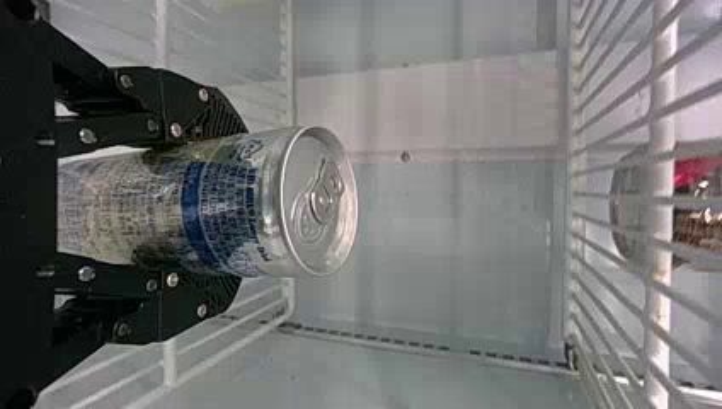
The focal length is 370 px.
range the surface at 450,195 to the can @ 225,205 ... 11.4in
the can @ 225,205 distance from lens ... 4.6in
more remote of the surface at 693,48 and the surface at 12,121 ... the surface at 693,48
